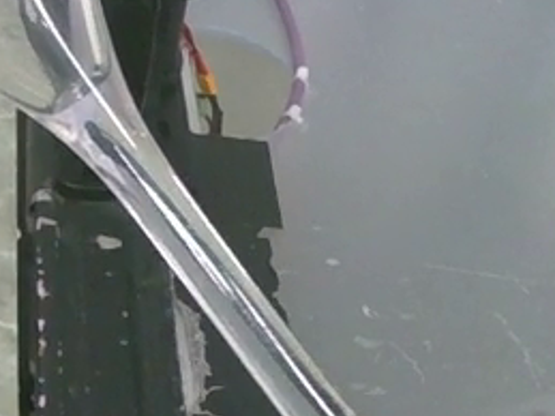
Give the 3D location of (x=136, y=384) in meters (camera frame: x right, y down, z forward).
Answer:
(-0.060, 0.075, 0.388)

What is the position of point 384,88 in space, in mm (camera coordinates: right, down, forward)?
(66, -72, 583)

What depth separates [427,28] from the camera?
645 mm

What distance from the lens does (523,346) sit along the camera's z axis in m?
0.45

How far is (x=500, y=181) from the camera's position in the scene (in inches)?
21.46

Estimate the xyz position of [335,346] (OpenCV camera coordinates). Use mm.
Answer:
(27, 64, 423)

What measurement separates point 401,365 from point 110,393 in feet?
0.45

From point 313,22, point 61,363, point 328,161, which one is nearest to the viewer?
point 61,363

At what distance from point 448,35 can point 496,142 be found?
109 millimetres

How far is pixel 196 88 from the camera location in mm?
538

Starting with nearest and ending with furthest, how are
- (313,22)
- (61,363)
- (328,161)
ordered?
1. (61,363)
2. (328,161)
3. (313,22)

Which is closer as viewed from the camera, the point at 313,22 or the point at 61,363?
the point at 61,363

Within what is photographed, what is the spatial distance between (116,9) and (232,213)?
0.11 meters

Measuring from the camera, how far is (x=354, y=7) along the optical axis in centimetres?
64.3

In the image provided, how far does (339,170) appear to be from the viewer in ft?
1.69

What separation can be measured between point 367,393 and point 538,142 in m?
0.24

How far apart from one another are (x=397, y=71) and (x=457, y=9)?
105mm

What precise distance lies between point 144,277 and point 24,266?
55mm

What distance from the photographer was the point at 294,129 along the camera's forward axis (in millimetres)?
531

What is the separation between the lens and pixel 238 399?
38.8cm

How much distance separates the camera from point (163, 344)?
405mm
